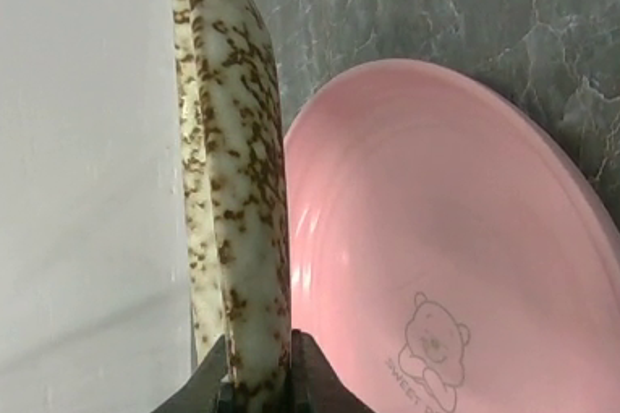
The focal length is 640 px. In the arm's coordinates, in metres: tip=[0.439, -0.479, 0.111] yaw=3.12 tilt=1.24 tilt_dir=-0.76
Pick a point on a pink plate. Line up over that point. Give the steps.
Pink plate: pixel (468, 293)
Spot straight below the gripper: (534, 304)
Offset right in the picture ≈ -0.027 m
Offset up in the picture ≈ -0.003 m
Picture right, in the arm's axes = (cos(yaw), sin(yaw)) = (cos(3.12), sin(3.12)) = (-1.000, 0.022)
Picture up, in the arm's axes = (-sin(yaw), cos(yaw)) = (-0.022, -1.000)
Move = offset right * picture right + offset up * picture up = -0.027 * (-1.000, 0.022) + (-0.003) * (-0.022, -1.000) = (0.027, 0.002) m
Target = tip + move = (0.439, -0.479) + (0.027, 0.002) = (0.466, -0.477) m
Distance to move = sqrt(0.027^2 + 0.002^2) = 0.027 m
Lined up already (within 0.02 m)? 0.027 >= 0.02, so no
